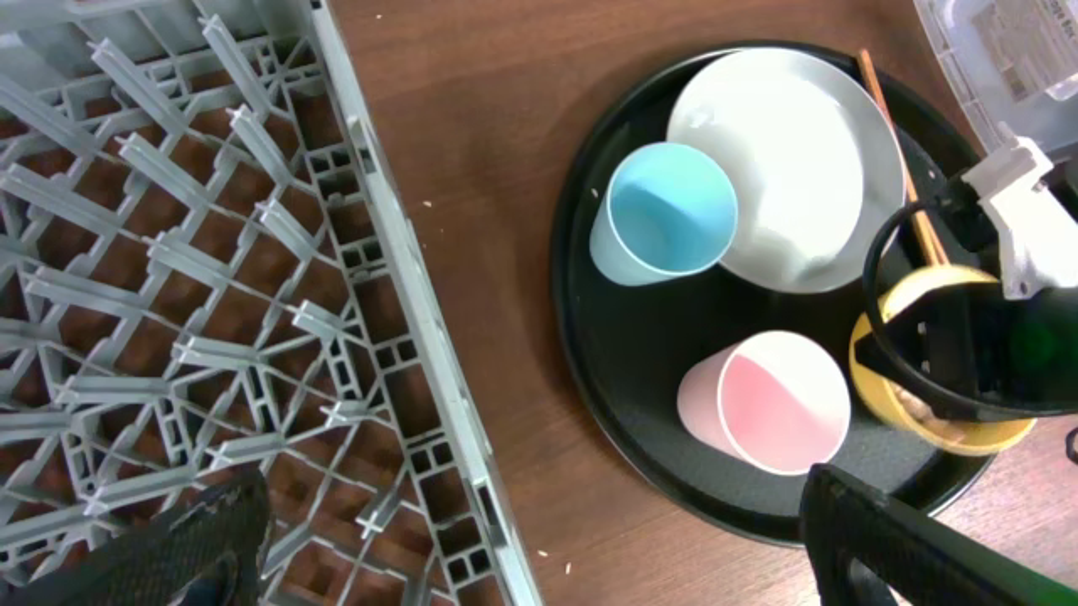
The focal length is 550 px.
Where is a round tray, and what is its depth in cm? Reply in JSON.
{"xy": [642, 330], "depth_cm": 37.8}
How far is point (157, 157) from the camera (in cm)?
28.1
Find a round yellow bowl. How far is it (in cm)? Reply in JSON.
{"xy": [986, 438], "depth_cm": 32.7}
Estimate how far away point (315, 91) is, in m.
0.370
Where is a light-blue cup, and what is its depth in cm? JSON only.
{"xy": [664, 228], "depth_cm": 36.0}
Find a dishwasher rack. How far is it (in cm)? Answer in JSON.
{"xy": [196, 350], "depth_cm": 25.6}
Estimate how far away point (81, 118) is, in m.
0.346
